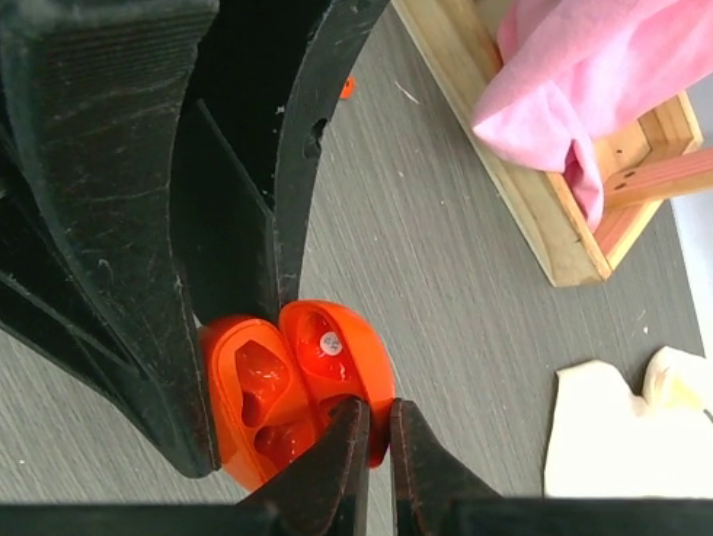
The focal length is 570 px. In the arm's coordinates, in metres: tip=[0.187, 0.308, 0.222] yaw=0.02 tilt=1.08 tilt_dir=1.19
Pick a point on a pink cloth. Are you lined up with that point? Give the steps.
Pink cloth: at (572, 34)
Going straight down, the gripper lands at: (166, 393)
Error right in the picture ≈ 0.150 m
Error up in the picture ≈ 0.181 m
Picture right, in the arm's axes = (cos(yaw), sin(yaw)) = (cos(0.02), sin(0.02)) = (1.000, 0.020)
Picture up, in the arm's axes = (-sin(yaw), cos(yaw)) = (-0.020, 1.000)
Move = error right × picture right + error up × picture up = 0.150 × (1.000, 0.020) + 0.181 × (-0.020, 1.000) = (0.146, 0.184) m
Goal = tip + move = (0.187, 0.308) + (0.146, 0.184) = (0.333, 0.492) m
Distance to move = √(0.146² + 0.184²) = 0.235 m
Lined up (within 0.02 m)? 0.235 ≥ 0.02, so no
